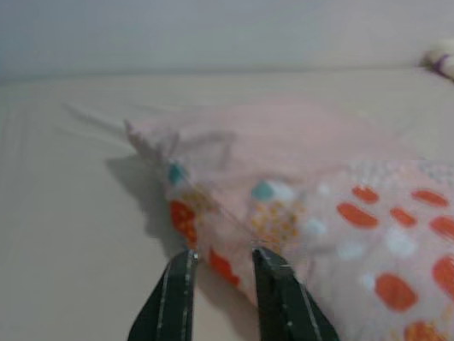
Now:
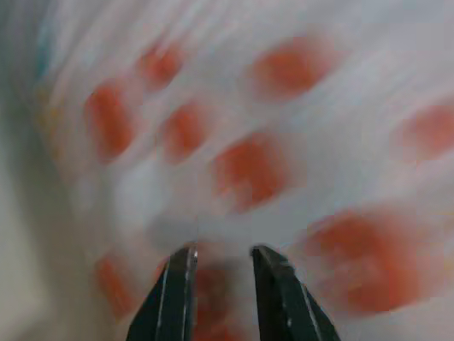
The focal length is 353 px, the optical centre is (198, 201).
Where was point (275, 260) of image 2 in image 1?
on the gripper
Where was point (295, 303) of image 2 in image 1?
on the gripper
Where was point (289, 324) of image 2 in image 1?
on the gripper
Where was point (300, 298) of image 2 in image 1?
on the gripper
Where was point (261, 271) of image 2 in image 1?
on the gripper
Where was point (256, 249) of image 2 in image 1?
on the gripper
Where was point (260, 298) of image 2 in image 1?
on the gripper
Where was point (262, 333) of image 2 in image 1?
on the gripper
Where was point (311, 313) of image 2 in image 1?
on the gripper
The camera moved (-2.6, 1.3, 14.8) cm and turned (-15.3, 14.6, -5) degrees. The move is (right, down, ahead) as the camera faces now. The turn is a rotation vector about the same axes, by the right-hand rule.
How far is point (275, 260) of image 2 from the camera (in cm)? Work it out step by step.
In image 1: it moves with the camera, so can't triangulate
Depth ≈ 9.9 cm
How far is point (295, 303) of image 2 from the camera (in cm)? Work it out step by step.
In image 1: it moves with the camera, so can't triangulate
Depth ≈ 8.0 cm
